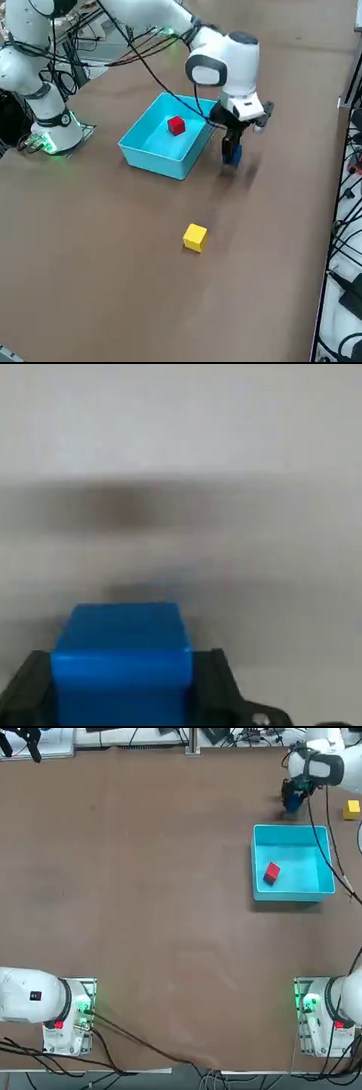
In this picture, how far from the camera is the bright blue block at pixel (121, 681)?
Answer: 0.119 meters
In this picture, how far from the camera is the spot at (151, 457)?
Answer: 0.207 meters
In this picture, how far from the camera is the spot at (151, 394)?
Answer: 0.200 meters
In this picture, how far from the camera is the spot at (329, 529)?
Answer: 0.228 meters
In this picture, how far from the camera is the spot at (10, 528)?
Answer: 0.204 meters
In this picture, how far from the camera is the spot at (321, 486)?
Answer: 0.223 meters
How far does the spot at (290, 473) lie from the point of view of this shot?
Answer: 0.219 meters
